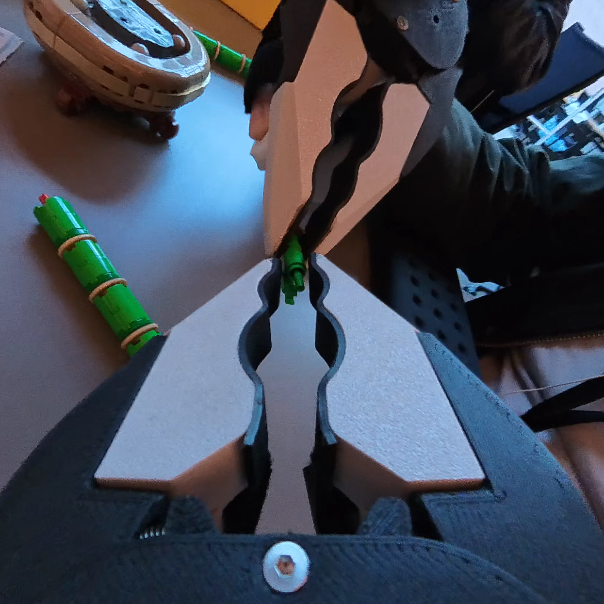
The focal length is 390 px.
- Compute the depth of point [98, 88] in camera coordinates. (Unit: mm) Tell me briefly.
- From the viewpoint of this photo, point [98, 88] is 212 millimeters away.
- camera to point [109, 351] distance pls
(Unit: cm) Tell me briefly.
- Point [109, 351] sits 17.4 centimeters from the camera.
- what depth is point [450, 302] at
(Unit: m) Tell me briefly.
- Point [450, 302] lies at roughly 0.333 meters from the camera.
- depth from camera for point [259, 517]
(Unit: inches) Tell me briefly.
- Point [259, 517] has a depth from the camera of 6.8 inches.
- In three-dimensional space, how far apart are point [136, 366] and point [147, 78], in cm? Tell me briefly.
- Taking depth into account, point [136, 366] and point [147, 78] are 19.3 centimeters apart.
